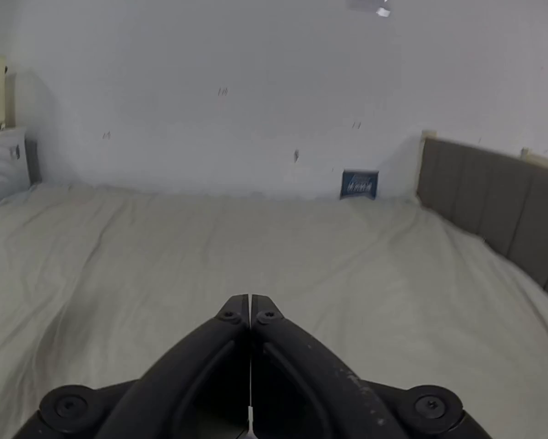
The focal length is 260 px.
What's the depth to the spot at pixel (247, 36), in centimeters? 95.2 centimeters
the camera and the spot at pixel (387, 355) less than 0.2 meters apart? no
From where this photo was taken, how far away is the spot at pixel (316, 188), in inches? 47.6 inches
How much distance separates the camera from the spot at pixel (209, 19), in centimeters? 91.5 centimeters
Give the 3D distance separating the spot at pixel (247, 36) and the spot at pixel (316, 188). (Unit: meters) 0.775 meters
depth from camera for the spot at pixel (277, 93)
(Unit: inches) 41.4 inches
